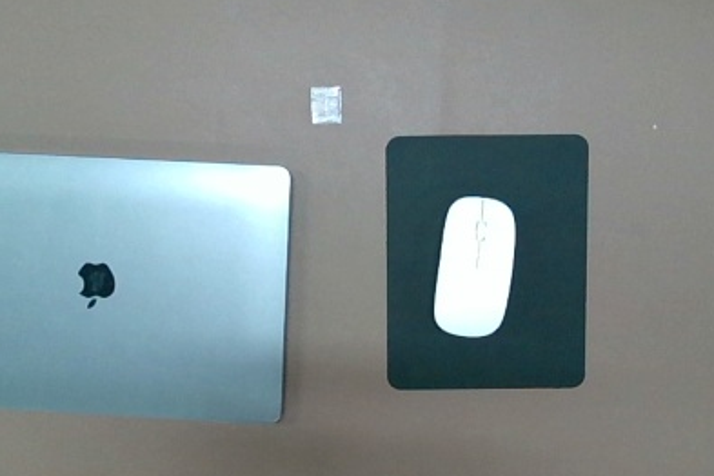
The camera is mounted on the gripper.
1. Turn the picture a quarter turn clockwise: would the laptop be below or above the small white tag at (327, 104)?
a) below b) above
b) above
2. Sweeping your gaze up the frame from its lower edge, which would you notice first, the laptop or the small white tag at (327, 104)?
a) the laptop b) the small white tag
a) the laptop
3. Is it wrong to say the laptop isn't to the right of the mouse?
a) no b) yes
a) no
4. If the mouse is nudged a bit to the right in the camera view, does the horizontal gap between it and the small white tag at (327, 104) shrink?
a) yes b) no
b) no
